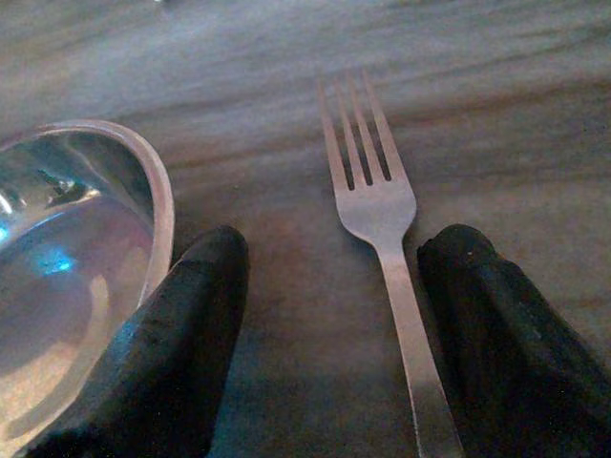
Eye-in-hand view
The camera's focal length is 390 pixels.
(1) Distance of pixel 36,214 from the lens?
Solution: ~15.0 cm.
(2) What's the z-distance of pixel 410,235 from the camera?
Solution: ~11.2 cm.
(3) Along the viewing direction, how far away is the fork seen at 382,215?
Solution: ~11.0 cm.
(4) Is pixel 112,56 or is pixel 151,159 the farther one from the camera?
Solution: Pixel 112,56.
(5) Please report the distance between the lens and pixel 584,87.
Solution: ~12.7 cm.
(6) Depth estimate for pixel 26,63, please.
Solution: ~26.1 cm.
